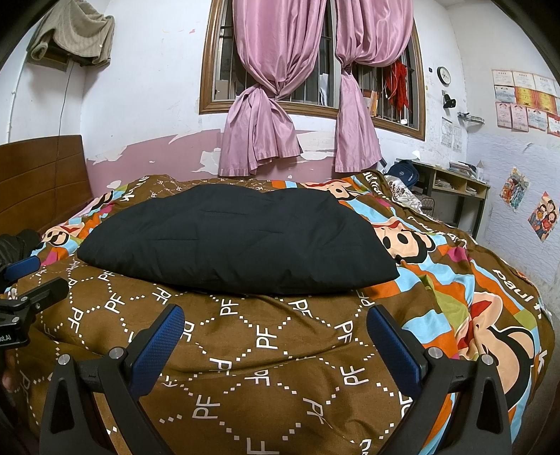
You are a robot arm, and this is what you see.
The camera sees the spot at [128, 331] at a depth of 18.2 cm.
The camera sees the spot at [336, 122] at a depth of 131.2 cm.
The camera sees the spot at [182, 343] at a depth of 21.0 cm.
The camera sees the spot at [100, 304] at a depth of 19.3 cm.
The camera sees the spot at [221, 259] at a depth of 27.6 cm.
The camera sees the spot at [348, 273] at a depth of 27.4 cm.
